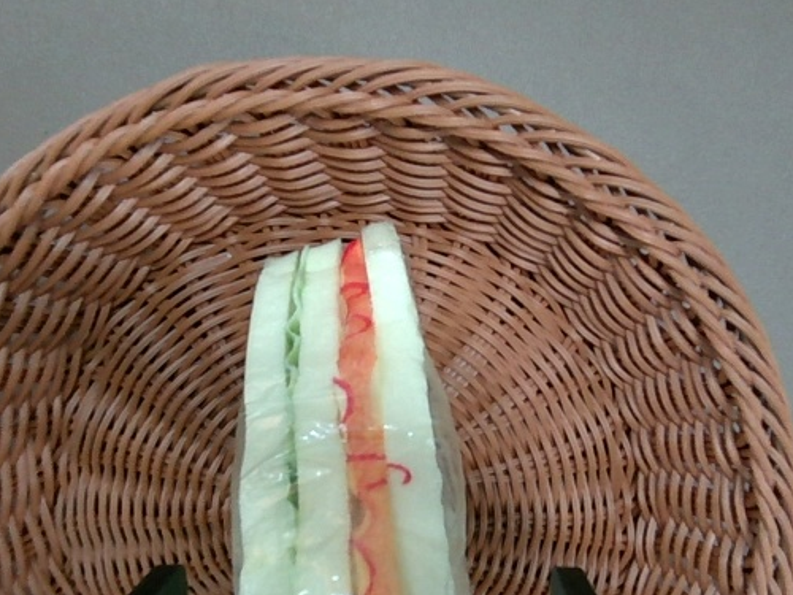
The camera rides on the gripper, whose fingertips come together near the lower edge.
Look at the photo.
Question: Lateral offset, tool tip to the sandwich at [352, 514]? (in meters)
Answer: 0.003 to the left

Question: At what distance from the camera does the sandwich at [352, 514] appear? (in meters) Number only.
Answer: 0.134

